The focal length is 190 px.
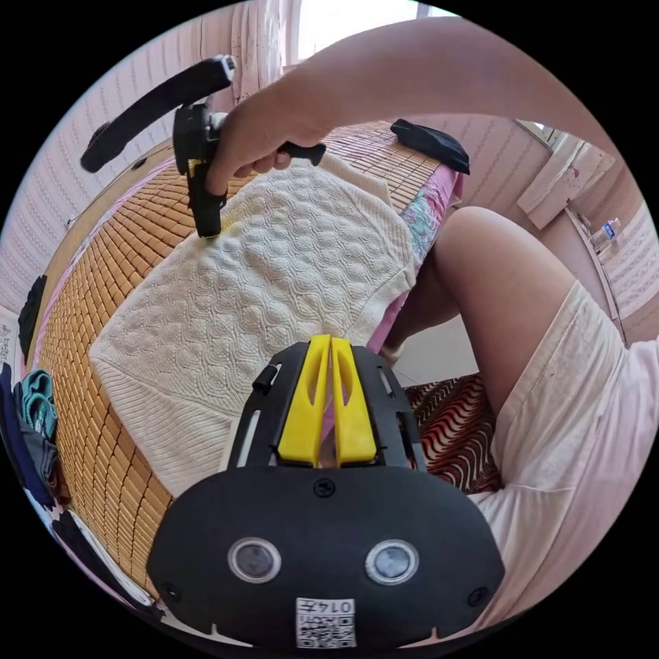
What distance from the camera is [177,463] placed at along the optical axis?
0.172 m

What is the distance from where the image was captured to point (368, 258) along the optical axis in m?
0.280

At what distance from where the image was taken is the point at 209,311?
23.2cm

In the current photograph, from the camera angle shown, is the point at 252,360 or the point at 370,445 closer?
the point at 370,445

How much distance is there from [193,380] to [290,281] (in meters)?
0.182

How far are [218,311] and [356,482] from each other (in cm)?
25.6

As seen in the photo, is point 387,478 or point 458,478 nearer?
point 387,478

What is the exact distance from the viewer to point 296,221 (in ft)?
0.917

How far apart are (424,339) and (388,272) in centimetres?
76.8

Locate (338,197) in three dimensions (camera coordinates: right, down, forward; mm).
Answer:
(12, -260, 310)

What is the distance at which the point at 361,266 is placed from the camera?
274 mm

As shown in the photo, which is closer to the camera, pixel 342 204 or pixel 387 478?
pixel 387 478

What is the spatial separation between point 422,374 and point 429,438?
661mm

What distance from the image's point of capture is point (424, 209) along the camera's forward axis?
1.195 ft

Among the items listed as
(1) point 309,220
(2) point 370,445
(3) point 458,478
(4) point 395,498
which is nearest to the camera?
(4) point 395,498

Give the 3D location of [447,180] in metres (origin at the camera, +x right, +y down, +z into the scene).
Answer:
(0.384, -0.514, 0.447)

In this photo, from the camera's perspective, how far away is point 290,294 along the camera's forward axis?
24.4cm

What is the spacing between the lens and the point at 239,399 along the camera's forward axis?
208 mm

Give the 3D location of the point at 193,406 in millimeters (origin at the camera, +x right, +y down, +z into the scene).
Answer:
(-175, 89, 200)

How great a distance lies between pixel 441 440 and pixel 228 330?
35.5 cm

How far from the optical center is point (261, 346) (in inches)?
8.90

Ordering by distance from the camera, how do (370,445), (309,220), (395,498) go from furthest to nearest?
1. (309,220)
2. (370,445)
3. (395,498)

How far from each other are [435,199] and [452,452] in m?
0.560
